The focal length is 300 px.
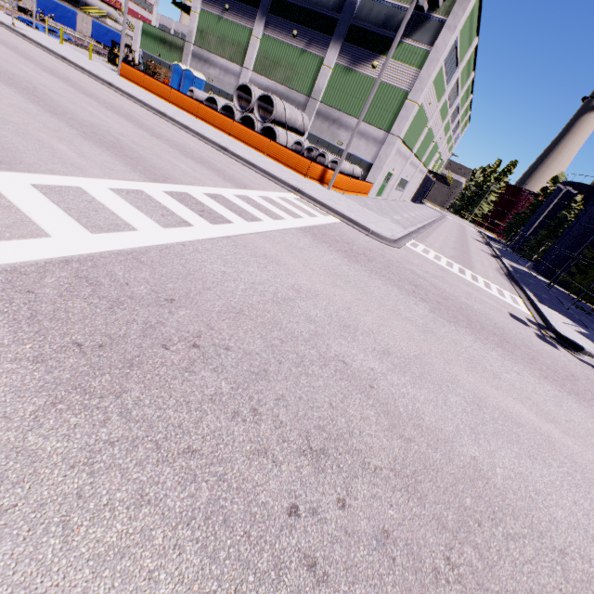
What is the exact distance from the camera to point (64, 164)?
665 cm

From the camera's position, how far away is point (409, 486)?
10.9 feet

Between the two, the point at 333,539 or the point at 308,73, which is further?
the point at 308,73

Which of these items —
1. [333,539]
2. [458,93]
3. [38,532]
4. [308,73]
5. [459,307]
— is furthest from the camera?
[458,93]

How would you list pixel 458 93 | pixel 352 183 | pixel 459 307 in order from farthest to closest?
pixel 458 93, pixel 352 183, pixel 459 307

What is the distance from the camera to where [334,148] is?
26.8 meters

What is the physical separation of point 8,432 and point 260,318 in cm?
310

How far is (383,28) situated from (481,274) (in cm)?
2047

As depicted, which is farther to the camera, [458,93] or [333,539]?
[458,93]

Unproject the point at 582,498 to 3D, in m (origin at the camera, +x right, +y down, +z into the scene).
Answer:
(4.21, 2.98, 4.38)

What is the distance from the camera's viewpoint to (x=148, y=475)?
2.41m

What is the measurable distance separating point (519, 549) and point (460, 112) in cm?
5090

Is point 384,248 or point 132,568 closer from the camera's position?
point 132,568

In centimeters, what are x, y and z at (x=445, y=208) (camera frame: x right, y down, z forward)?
(3975, -2365, 7925)

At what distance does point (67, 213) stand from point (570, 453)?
9.73 meters

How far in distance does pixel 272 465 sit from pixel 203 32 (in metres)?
39.9

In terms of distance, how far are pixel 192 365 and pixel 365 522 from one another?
2.40m

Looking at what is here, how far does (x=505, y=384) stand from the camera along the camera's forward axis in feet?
21.4

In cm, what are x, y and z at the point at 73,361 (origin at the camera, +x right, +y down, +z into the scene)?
(-222, 64, 295)

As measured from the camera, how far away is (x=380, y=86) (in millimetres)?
23844

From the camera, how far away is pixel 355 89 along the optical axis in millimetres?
24734

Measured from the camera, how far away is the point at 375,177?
2556 centimetres

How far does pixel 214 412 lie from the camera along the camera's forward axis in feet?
10.2
